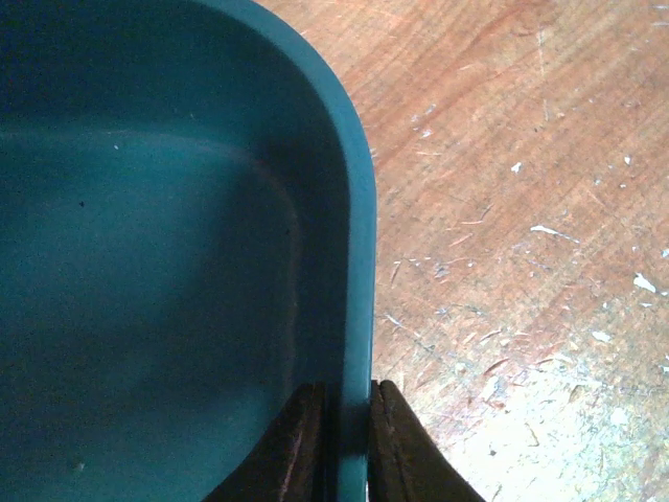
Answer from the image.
**What two moves in the plane at right angles to the fingers would put the TCP in line with the teal bin at (355, 241)?**
Right: 0.1 inches, then up: 1.4 inches

**The teal bin at (355, 241) — depth?**
3.5 inches

